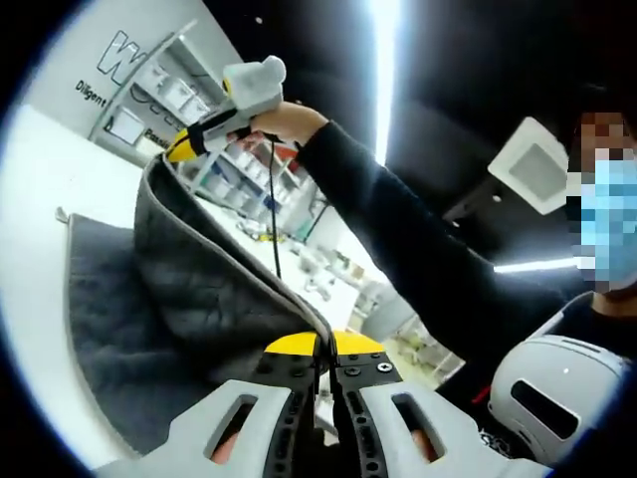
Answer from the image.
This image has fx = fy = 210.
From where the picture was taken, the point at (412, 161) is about 125.1 inches away.
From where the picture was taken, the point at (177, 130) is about 81.9 inches away.
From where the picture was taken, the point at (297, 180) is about 185.0 inches away.
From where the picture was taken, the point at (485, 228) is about 126.9 inches away.
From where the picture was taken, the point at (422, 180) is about 137.4 inches away.
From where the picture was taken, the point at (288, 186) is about 198.4 inches away.
